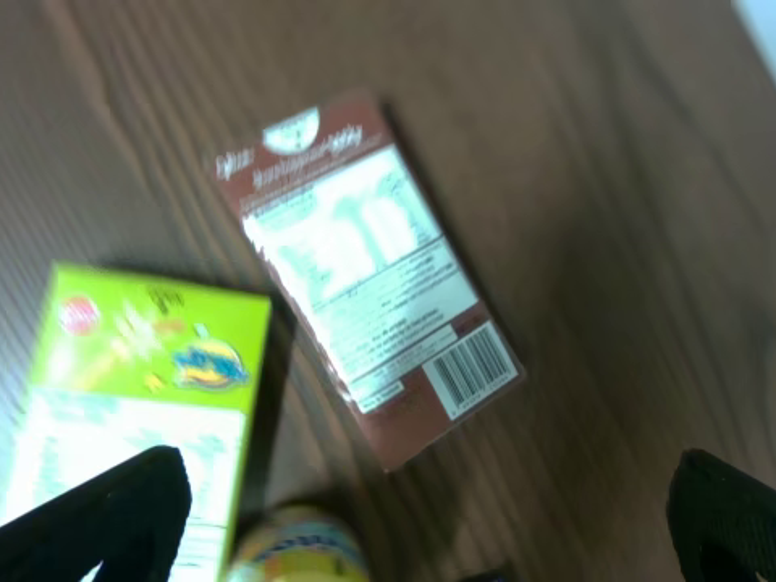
If the camera image were accidentally flipped horizontally once, which side of the gripper would the barcode packet located at (320,193) be on, right or left?
Answer:
Right.
If this photo were rotated 180 degrees, which side would the green snack box located at (149,350) be on, right or left?
Answer:
Right.
